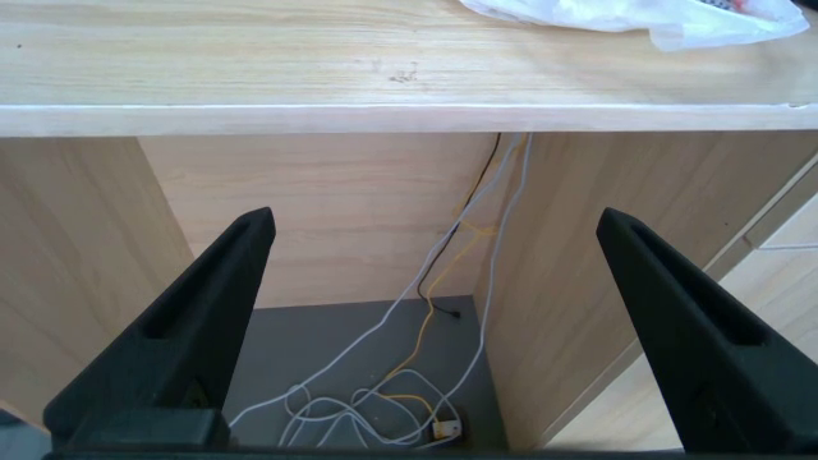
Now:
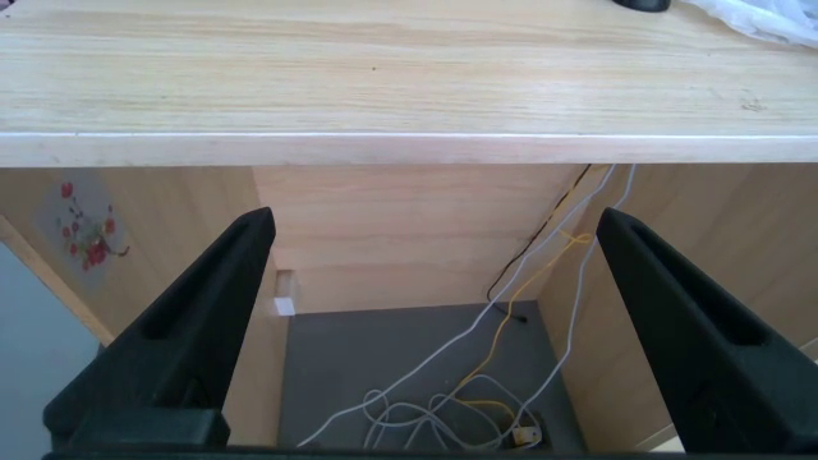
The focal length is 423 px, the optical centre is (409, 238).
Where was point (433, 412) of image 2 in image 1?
[354, 406]
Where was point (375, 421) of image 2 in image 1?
[294, 415]
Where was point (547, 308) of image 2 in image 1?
[478, 302]
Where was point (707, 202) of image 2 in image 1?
[579, 191]
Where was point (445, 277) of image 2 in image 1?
[371, 272]
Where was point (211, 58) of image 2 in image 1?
out of view
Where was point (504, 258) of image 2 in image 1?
[427, 253]
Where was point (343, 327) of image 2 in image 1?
[274, 322]
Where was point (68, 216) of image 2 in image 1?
out of view
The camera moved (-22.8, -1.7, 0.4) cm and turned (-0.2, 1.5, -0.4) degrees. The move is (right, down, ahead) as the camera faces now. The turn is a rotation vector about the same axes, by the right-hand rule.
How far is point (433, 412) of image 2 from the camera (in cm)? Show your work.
In image 1: (354, 406)
Lens distortion: small
Corrected for the turn = (354, 406) rotated by (0.2, -1.5, 0.4) degrees = (342, 404)
Parallax in x = 342 - 433 = -91 px
Pixels from centre = 342 - 409 = -67 px
Depth = (focal length · move right - pixels from centre · move ahead) / parallax = (423 · (-22.8) - (-67) · 0.4) / (-91) = (-9644.4 - (-26.8)) / (-91) = -9617.6 / (-91) = 105.7 cm
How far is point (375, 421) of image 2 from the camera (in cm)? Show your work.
In image 1: (294, 415)
Lens distortion: small
Corrected for the turn = (294, 415) rotated by (0.2, -1.5, 0.4) degrees = (281, 414)
Parallax in x = 281 - 375 = -94 px
Pixels from centre = 281 - 409 = -128 px
Depth = (focal length · move right - pixels from centre · move ahead) / parallax = (423 · (-22.8) - (-128) · 0.4) / (-94) = (-9644.4 - (-51.2)) / (-94) = -9593.2 / (-94) = 102.1 cm
